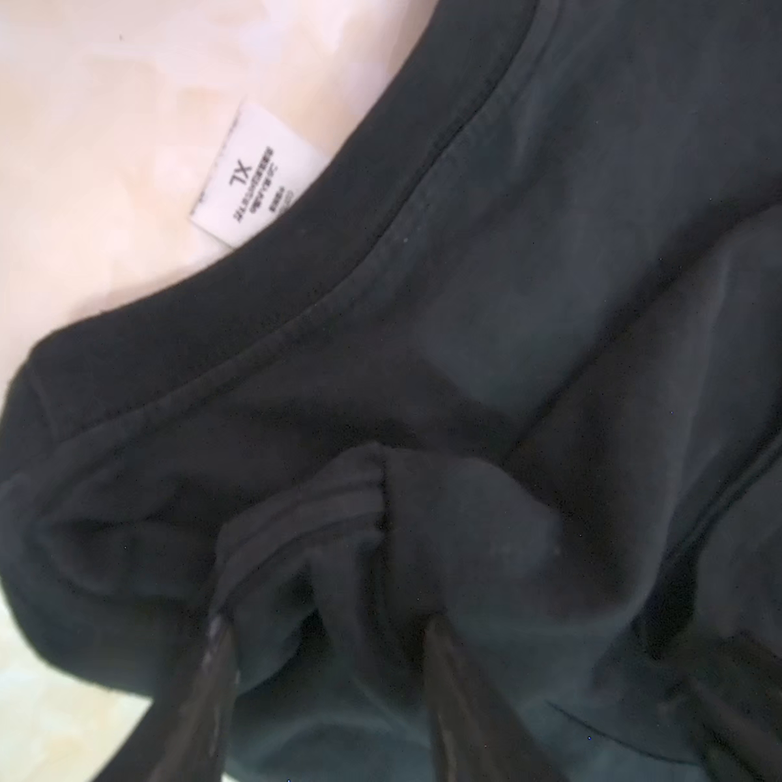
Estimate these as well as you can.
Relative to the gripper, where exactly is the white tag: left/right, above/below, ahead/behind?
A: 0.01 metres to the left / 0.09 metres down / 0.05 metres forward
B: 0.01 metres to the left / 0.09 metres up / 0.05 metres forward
B
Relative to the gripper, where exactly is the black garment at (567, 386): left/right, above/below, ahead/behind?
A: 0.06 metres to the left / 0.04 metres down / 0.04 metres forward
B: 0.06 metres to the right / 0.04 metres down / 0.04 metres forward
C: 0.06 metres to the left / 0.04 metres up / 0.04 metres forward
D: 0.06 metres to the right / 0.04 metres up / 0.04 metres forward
D
